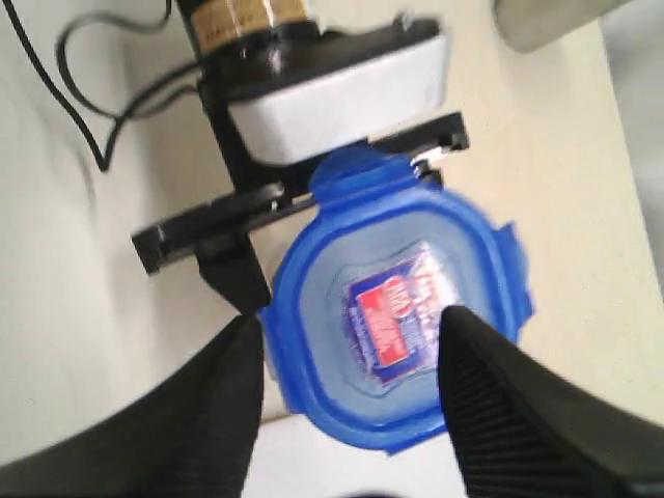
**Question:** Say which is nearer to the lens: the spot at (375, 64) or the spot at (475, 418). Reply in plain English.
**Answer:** The closer one is the spot at (475, 418).

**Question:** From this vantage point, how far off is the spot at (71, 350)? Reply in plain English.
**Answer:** Estimated at 28.3 cm.

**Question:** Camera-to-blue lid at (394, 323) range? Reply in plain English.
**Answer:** The depth is 18.5 cm.

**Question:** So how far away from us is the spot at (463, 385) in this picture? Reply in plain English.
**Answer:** Around 10.0 cm.

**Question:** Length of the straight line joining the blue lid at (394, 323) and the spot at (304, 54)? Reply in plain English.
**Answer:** That's roughly 10.1 cm.

